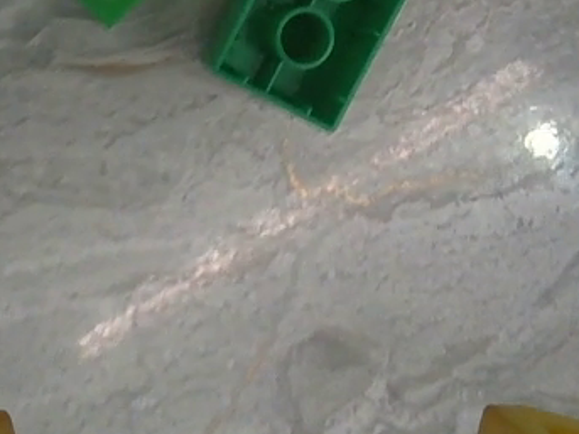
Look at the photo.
**Question:** Give an estimate of the distance between the spot at (483, 110) and the spot at (36, 139). In centimetres, please. Tell me briefly.
**Answer:** Around 12 centimeters, point to point.

**Question:** When you look at this photo, can you tell me which of the two, the spot at (81, 90) or the spot at (525, 279), is positioned farther away from the camera that took it? Answer in a sentence.
**Answer:** The spot at (525, 279) sits farther back.

**Question:** What's the depth of the spot at (255, 78) in this frame? In centimetres, please. Tell me briefly.
**Answer:** 15 centimeters from the camera.

**Question:** the spot at (10, 152) further from lens than the spot at (483, 110)
**Answer:** no

**Question:** What's the distance from my viewpoint to the spot at (36, 139)? In centimetres, please. Tell me briefly.
**Answer:** Somewhere near 16 centimeters.

**Question:** how far between the spot at (81, 90) and the spot at (230, 419)
In centimetres, please. Answer in a sentence.
**Answer:** The distance is about 10 centimeters.

**Question:** Is the spot at (230, 419) less than 10 centimeters from the camera?
**Answer:** no

**Question:** How far from the spot at (10, 152) is the spot at (255, 78)? In centimetres, please. Answer in a sentence.
**Answer:** It comes to 6 centimeters.

